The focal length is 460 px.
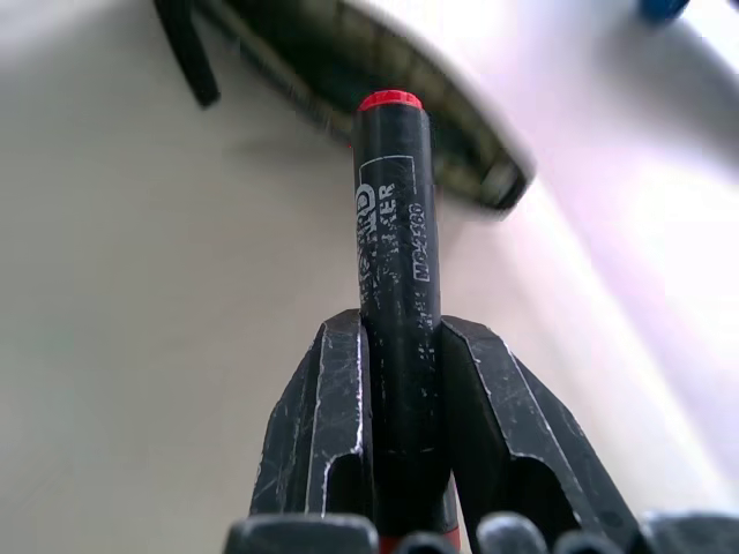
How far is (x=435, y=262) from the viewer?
93 millimetres

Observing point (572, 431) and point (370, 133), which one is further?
point (370, 133)

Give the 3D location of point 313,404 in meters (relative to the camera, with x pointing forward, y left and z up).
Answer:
(0.063, 0.007, -0.018)

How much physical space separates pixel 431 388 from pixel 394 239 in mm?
30

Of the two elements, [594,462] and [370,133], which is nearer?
[594,462]

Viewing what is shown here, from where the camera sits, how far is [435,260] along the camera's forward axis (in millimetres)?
93

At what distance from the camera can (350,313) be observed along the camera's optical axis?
95mm

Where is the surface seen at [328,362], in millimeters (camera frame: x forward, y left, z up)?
(72, 6, -14)

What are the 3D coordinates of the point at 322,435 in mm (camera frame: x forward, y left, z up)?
(58, 5, -20)

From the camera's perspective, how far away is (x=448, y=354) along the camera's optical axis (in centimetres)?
8.2

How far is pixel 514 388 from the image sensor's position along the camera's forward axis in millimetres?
65

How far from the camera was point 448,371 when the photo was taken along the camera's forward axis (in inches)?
3.17

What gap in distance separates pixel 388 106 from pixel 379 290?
0.04 metres

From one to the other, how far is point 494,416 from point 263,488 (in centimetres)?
3.1

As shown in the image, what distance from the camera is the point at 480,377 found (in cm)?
6.7

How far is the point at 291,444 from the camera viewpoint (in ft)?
0.19

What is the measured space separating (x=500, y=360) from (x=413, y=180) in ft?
0.14

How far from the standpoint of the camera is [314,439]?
0.190ft

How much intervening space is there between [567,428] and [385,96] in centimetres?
7.4
